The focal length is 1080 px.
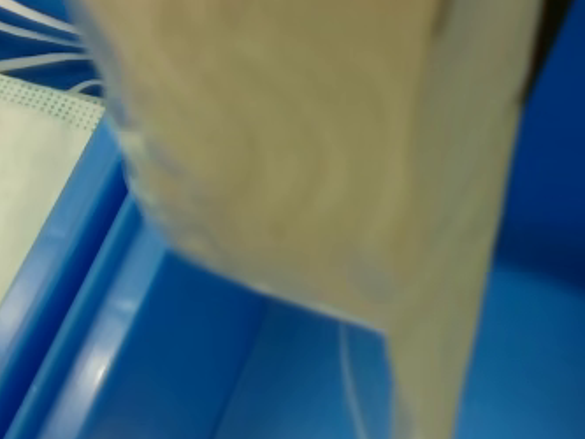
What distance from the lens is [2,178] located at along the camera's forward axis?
348 mm

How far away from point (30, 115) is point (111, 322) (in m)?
0.169

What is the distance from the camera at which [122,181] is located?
8.89 inches

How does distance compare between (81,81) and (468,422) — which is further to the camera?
(81,81)

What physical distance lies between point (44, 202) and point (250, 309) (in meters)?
0.078

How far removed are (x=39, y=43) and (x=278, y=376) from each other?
0.142m

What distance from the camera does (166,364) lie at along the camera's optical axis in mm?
243

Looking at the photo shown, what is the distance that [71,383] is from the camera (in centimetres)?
20.5

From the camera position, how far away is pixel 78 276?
216 mm

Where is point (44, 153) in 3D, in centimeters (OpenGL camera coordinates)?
(-8.0, 2.1, -35.4)

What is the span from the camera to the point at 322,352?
13.15 inches

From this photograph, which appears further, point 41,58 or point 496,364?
point 41,58

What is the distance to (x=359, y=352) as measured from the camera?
32.9 centimetres

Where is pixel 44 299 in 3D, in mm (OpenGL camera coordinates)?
(-48, -15, -210)

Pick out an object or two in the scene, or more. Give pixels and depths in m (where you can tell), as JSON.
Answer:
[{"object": "mask bin", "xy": [64, 404], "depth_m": 0.203}, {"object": "cotton packet", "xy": [285, 86]}]

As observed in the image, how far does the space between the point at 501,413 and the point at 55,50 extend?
19.1 cm

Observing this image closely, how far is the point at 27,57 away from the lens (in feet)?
1.242

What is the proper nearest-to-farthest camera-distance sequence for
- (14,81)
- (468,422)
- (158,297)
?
1. (158,297)
2. (468,422)
3. (14,81)
